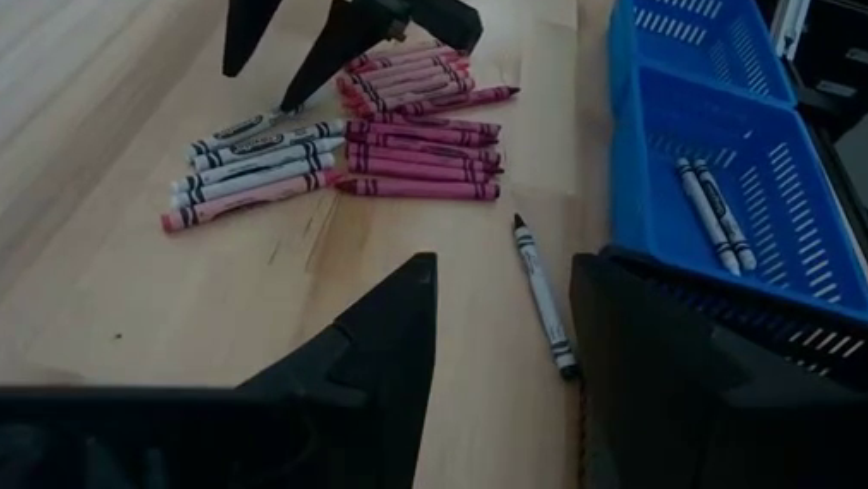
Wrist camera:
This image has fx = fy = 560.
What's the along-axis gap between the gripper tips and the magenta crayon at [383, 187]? 0.182 m
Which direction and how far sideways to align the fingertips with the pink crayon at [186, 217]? 0.138 m left
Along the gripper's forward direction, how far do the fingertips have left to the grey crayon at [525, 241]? 0.171 m
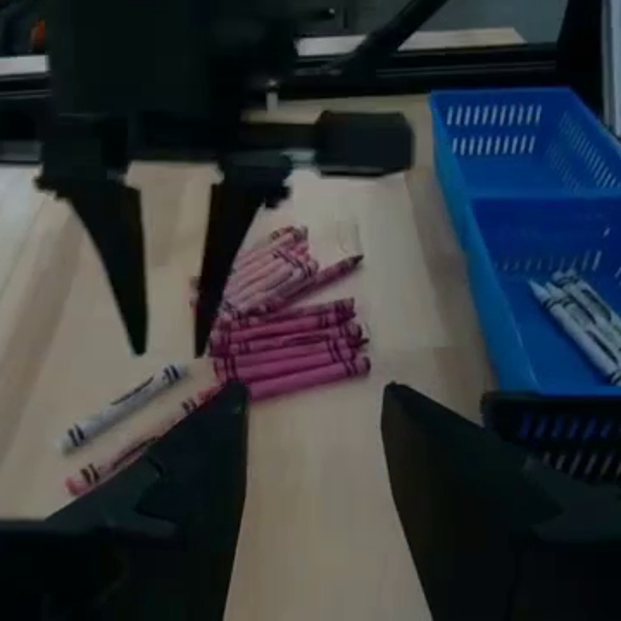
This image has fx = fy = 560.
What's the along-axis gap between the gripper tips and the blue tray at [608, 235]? 0.245 m
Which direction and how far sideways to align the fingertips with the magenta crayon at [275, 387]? 0.008 m left
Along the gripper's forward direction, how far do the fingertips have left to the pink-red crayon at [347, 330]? 0.214 m
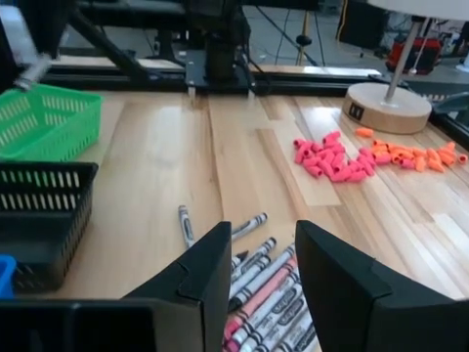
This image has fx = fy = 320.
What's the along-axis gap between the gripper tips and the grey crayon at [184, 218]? 0.183 m
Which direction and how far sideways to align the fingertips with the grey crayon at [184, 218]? 0.063 m left
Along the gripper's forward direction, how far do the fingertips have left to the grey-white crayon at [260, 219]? 0.187 m
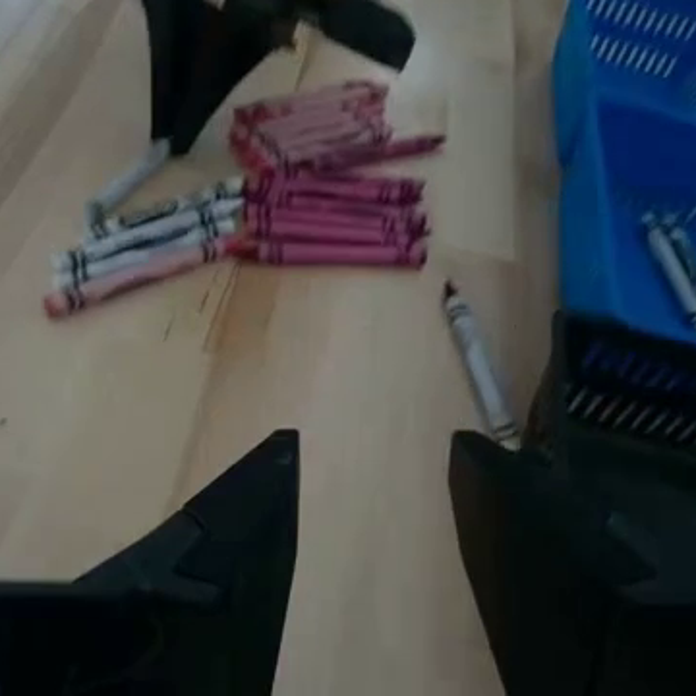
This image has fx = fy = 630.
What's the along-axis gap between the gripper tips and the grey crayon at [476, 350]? 0.158 m
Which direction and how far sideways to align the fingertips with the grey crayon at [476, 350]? 0.055 m right
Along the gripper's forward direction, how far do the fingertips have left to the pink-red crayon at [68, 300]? 0.148 m
